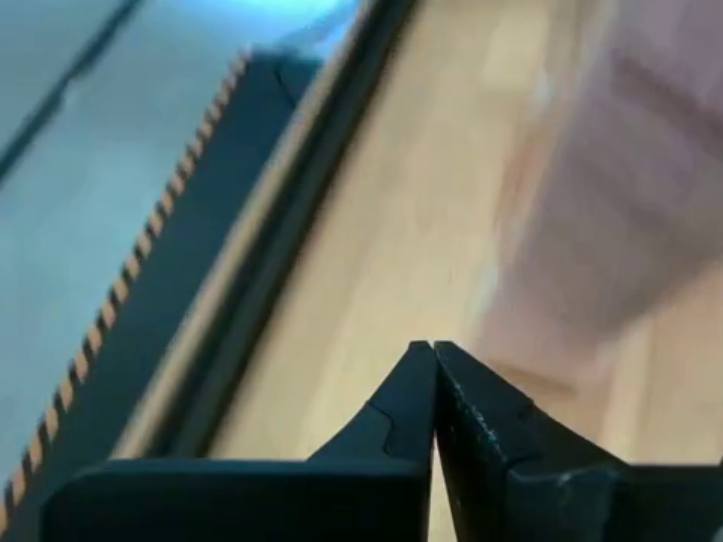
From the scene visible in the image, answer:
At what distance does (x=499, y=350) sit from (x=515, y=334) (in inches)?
0.56

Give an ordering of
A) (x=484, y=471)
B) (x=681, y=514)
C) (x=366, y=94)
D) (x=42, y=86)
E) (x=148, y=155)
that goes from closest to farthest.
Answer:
(x=681, y=514), (x=484, y=471), (x=366, y=94), (x=148, y=155), (x=42, y=86)

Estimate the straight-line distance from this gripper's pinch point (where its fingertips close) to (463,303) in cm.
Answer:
11.3

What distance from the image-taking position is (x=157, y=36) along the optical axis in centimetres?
163.1

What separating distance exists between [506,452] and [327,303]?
16.7cm

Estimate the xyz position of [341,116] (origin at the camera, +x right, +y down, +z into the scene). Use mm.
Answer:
(-10, -81, 257)

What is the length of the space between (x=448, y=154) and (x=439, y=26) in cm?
9.7

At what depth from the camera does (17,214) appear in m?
1.38

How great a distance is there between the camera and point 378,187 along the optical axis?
24.8cm

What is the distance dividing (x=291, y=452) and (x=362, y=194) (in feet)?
0.41

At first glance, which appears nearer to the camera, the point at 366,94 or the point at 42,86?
the point at 366,94

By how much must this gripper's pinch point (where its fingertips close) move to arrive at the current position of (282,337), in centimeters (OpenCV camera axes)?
(-5.0, 0.9, 10.9)

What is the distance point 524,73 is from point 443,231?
4.51 inches

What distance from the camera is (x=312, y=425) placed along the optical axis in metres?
0.20

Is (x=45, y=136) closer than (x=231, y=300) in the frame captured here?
No

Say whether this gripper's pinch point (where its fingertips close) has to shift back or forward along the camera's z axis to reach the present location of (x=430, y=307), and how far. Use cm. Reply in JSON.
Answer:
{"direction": "forward", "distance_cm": 10.9}

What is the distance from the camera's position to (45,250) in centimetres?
131.3

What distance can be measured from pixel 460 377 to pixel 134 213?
140.4cm

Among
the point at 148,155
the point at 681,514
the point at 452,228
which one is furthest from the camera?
the point at 148,155

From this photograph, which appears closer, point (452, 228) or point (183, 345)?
point (183, 345)

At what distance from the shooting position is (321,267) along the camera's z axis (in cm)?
23.2

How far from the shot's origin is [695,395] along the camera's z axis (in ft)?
0.62

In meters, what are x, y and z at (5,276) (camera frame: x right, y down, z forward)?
(-0.921, 0.014, 1.295)

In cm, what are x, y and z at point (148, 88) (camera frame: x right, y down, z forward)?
(-65.4, -56.3, 152.9)

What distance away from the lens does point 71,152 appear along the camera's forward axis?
1.45 meters

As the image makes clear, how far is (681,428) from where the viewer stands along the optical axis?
0.18 meters

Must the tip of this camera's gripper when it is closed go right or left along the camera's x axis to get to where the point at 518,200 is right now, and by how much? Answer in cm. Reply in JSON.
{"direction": "right", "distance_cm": 6.3}
